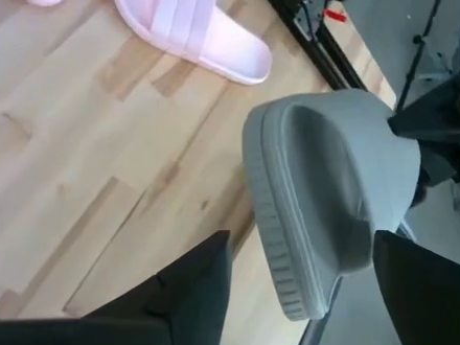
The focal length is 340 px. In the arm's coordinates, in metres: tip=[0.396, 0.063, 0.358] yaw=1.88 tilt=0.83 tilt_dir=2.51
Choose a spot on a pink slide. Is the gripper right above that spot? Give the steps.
Pink slide: at (184, 26)
Spot straight below the gripper: (74, 222)
Error right in the picture ≈ 0.101 m
Error up in the picture ≈ 0.249 m
Picture right, in the arm's axes = (cos(yaw), sin(yaw)) = (cos(1.88), sin(1.88)) = (-0.304, 0.953)
Picture up, in the arm's axes = (-sin(yaw), cos(yaw)) = (-0.953, -0.304)
Move = error right * picture right + error up * picture up = 0.101 * (-0.304, 0.953) + 0.249 * (-0.953, -0.304) = (-0.268, 0.021) m
New position = tip + move = (0.396, 0.063) + (-0.268, 0.021) = (0.128, 0.084) m
Length of the move = sqrt((-0.268)^2 + 0.021^2) = 0.269 m
Lined up (within 0.02 m)? 0.269 >= 0.02, so no
